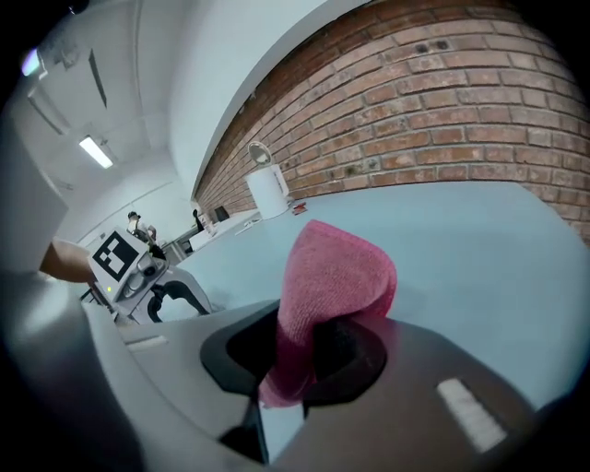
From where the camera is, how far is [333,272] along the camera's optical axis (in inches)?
3.57

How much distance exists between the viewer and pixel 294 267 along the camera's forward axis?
102mm

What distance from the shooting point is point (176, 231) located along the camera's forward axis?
284.0 centimetres

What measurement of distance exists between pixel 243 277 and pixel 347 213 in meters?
0.304

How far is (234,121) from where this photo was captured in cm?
78.9

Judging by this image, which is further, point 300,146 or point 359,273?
point 300,146

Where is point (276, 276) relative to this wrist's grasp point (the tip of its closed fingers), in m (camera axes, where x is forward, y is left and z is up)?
(0.137, 0.032, -0.026)

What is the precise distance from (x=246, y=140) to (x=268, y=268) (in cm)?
93.1

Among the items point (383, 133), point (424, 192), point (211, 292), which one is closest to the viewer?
point (211, 292)

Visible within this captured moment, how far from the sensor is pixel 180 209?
9.619 feet

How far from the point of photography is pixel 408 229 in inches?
8.33

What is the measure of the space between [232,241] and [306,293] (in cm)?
51.6

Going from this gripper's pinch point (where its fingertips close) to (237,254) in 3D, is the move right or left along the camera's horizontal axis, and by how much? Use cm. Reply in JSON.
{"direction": "left", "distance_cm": 17.2}

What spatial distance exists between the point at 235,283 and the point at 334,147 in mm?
580

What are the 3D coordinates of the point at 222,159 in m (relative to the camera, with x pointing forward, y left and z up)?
(1.156, 0.717, 0.700)

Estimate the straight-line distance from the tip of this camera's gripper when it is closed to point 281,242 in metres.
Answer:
0.255

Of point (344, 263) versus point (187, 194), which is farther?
point (187, 194)

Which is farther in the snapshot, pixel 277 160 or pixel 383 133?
pixel 277 160

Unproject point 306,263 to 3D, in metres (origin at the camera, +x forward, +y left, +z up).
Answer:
(0.101, -0.007, -0.023)

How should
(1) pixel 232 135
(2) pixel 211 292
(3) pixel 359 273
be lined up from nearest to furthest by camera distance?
(3) pixel 359 273 → (2) pixel 211 292 → (1) pixel 232 135

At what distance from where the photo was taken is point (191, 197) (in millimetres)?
2755

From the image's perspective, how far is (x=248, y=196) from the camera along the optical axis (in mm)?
1169

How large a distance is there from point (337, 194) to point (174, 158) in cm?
354.1

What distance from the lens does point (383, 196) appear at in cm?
38.2

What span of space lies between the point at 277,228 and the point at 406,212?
37.5 centimetres

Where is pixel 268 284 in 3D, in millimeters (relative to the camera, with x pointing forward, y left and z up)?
(229, 50, -90)

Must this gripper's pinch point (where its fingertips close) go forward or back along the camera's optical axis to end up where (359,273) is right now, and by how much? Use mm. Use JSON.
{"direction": "back", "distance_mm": 20}
